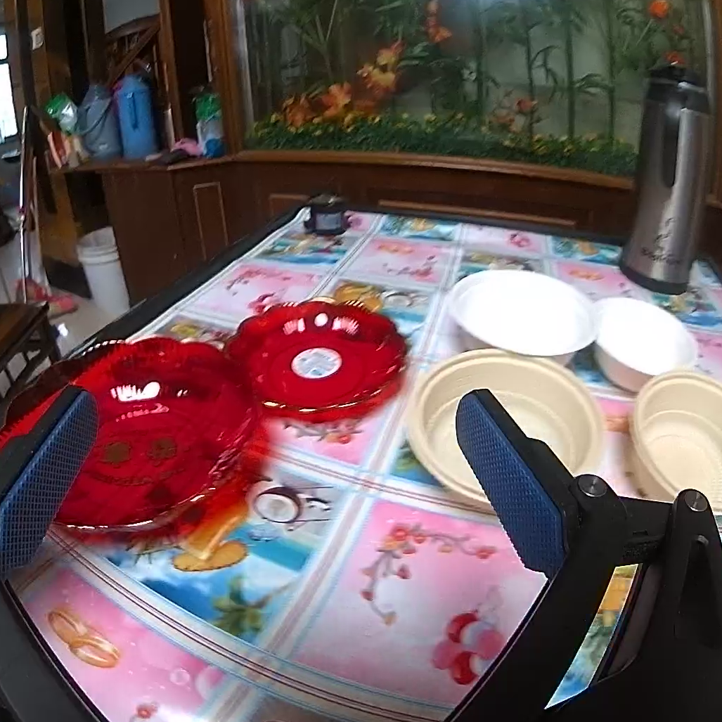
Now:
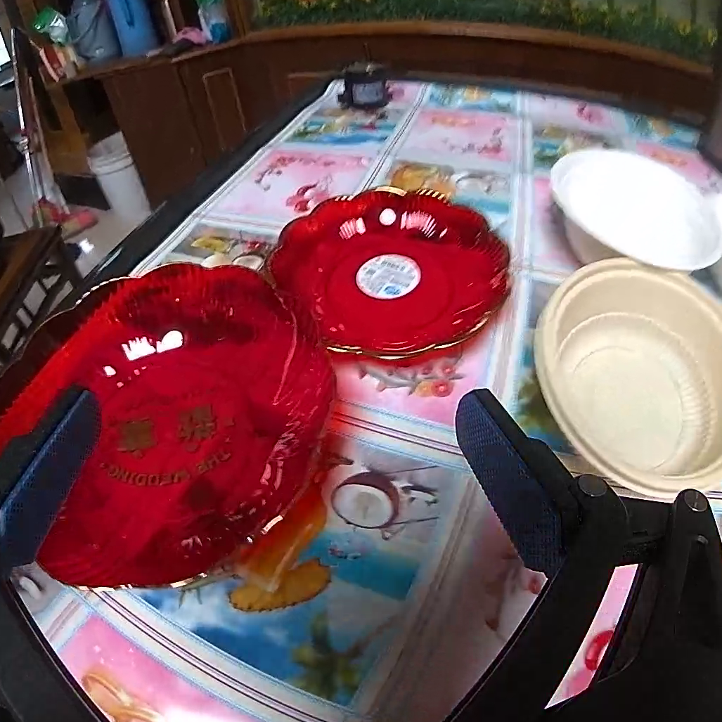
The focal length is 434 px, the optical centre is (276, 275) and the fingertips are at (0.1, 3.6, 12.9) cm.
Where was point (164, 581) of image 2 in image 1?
[124, 547]
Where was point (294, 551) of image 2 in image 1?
[222, 534]
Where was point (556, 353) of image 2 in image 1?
[427, 419]
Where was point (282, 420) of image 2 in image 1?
[224, 450]
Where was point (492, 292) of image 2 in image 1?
[390, 377]
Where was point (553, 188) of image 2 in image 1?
[452, 302]
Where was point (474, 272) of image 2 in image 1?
[380, 362]
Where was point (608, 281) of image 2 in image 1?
[475, 366]
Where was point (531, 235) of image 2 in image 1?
[436, 338]
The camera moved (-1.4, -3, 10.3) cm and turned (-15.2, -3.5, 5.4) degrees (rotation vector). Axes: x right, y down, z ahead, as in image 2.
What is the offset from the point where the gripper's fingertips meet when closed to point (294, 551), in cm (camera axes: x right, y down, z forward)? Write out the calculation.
Match in image 1: (222, 534)
Lens distortion: significant, but it mostly cancels in the depth
Corrected for the turn = (222, 534) rotated by (15.2, 3.5, -5.4) degrees = (270, 398)
Parallax in y = 398 - 551 = -153 px
Pixels from centre = 398 - 275 = 123 px
Depth = (focal length * move down - pixels from centre * move ahead) / parallax = (434 * (-3) - 123 * 10.3) / (-153) = (-1302 - 1266.9) / (-153) = -2568.9 / (-153) = 16.8 cm
Right of the camera ≈ 0.8 cm
Down from the camera ≈ 12.5 cm
Offset = (right, down, depth) - fingertips = (0.8, 12.5, 16.8) - (0.1, 3.6, 12.9) = (0.7, 8.9, 3.9) cm
Would the fingertips close on that exact spot? no
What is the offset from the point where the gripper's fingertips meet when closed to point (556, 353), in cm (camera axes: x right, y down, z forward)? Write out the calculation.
Match in image 1: (427, 419)
Lens distortion: too large to triangulate
Depth by eye ≈ 17.1 cm
Right of the camera ≈ 13.2 cm
Down from the camera ≈ 3.7 cm
Offset = (right, down, depth) - fingertips = (13.2, 3.7, 17.1) - (0.1, 3.6, 12.9) = (13.1, 0.1, 4.2) cm
Would the fingertips close on that exact spot? no
